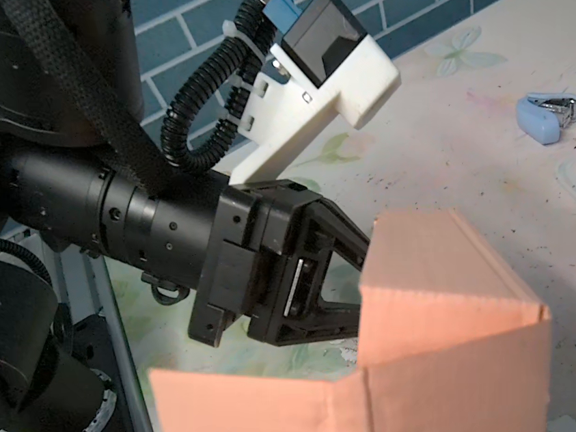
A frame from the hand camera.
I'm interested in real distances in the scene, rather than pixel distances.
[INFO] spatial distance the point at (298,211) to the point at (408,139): 13.7 inches
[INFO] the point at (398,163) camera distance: 19.8 inches
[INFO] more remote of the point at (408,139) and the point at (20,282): the point at (408,139)
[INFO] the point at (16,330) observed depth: 12.8 inches
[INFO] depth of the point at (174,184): 9.2 inches
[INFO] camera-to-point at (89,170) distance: 9.5 inches
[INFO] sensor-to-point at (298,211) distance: 8.4 inches
